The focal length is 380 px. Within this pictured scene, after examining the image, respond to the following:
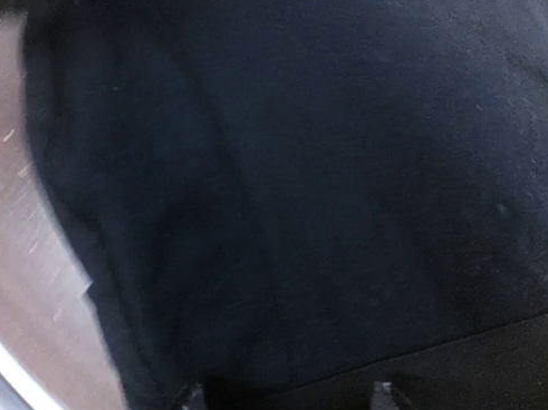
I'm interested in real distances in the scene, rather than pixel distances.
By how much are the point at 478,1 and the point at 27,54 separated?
0.17 meters

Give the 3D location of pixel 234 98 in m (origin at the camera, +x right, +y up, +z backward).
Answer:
(-0.011, 0.030, -0.103)

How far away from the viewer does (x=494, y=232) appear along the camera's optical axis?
0.09 meters

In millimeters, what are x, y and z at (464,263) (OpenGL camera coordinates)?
(51, -16, -93)

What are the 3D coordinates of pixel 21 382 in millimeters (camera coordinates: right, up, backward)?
(-90, -63, -104)

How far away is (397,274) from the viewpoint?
0.309ft

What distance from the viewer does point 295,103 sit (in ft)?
0.34

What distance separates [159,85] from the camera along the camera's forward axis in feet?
0.34

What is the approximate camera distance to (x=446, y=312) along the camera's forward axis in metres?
0.09

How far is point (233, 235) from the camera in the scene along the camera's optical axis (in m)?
0.10

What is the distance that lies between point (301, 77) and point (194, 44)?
3.4cm

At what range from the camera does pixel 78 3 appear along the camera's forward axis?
11.3cm

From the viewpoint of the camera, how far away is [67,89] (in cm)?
10.8

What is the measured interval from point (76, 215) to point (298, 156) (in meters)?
0.07

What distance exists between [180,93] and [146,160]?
0.072ft

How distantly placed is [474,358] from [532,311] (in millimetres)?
22

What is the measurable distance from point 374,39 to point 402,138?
1.27 inches

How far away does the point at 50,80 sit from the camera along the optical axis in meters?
0.11
